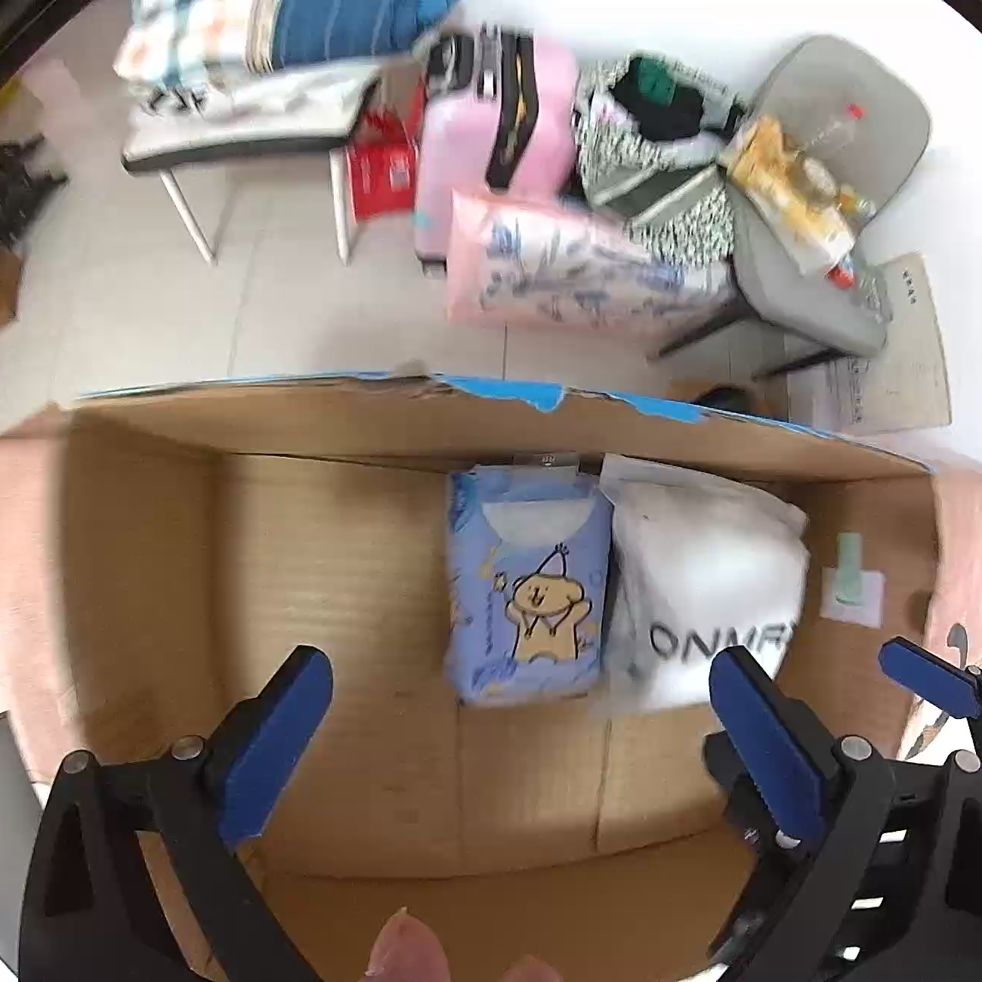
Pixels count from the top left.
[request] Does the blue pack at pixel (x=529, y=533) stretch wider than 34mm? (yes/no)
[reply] Yes
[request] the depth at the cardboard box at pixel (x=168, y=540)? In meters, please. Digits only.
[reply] 0.135
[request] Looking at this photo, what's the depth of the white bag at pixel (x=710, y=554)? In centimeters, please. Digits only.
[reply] 17.7
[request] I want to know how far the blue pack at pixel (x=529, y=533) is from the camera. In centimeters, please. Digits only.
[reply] 18.7
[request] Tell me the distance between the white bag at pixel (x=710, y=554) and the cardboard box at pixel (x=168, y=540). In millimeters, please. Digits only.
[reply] 210
